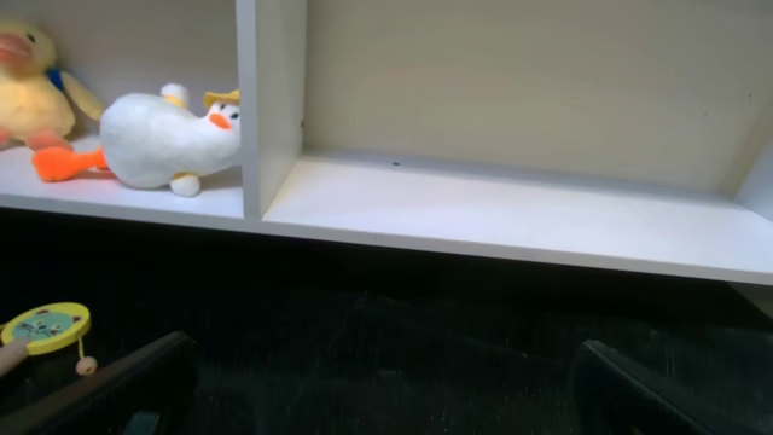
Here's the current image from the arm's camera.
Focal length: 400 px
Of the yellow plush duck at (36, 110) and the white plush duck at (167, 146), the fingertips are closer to the white plush duck.
